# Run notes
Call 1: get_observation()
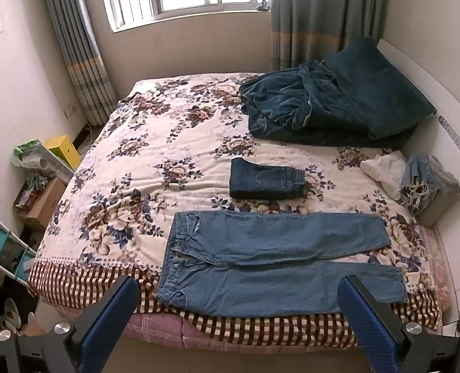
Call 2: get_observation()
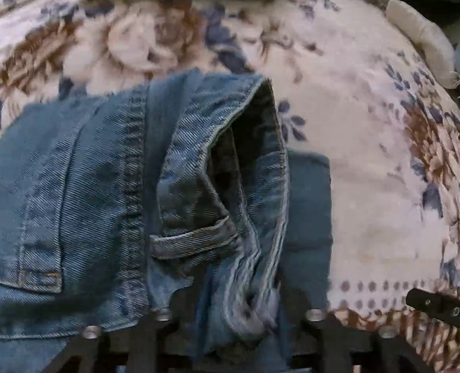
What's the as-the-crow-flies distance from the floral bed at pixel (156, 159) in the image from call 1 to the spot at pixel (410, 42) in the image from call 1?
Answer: approximately 1.68 m
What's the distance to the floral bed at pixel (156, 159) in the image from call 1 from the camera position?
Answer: approximately 1.15 m
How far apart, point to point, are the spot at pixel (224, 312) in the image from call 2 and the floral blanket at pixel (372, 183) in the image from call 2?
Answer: approximately 0.20 m
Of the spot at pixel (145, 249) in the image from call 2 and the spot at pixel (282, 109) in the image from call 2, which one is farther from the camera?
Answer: the spot at pixel (282, 109) in the image from call 2
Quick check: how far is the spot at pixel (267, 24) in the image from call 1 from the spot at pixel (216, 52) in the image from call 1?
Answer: approximately 0.48 m
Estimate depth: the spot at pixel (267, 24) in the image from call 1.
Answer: approximately 1.58 m
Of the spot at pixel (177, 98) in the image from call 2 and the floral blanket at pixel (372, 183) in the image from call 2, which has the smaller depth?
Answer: the spot at pixel (177, 98) in the image from call 2
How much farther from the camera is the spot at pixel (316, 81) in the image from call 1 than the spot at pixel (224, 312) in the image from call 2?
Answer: 1.12 m
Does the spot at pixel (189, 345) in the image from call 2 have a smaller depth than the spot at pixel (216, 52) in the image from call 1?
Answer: yes
